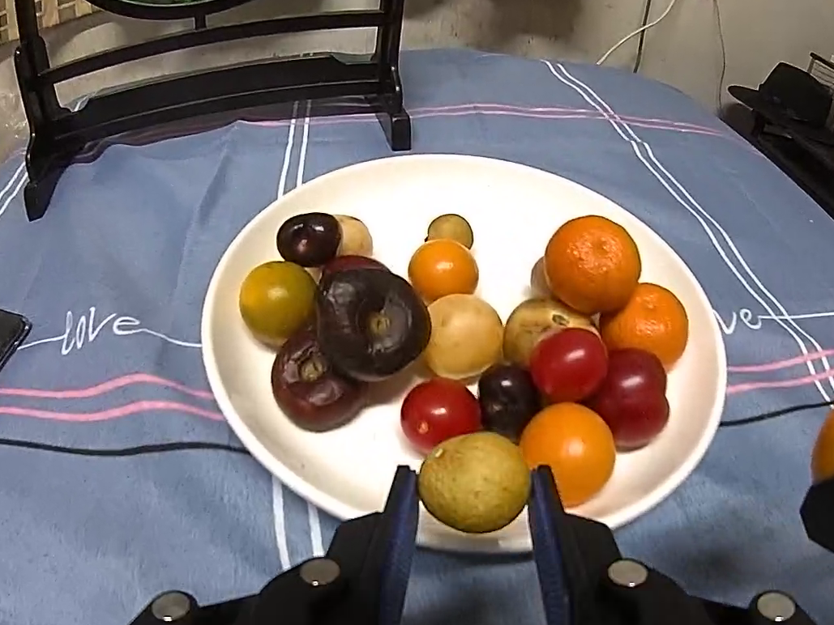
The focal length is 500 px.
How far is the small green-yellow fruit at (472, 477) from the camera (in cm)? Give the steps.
True size: about 2.4 cm
Edges: (462, 435), (486, 533)
Size in pixels = sqrt((486 - 462)^2 + (533 - 435)^2) = 101 px
Distance = focal length * true size / size in pixels = 500 * 2.4 / 101 = 11.9 cm
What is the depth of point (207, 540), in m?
0.167
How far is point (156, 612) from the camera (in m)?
0.061
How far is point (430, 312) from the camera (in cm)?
21.0
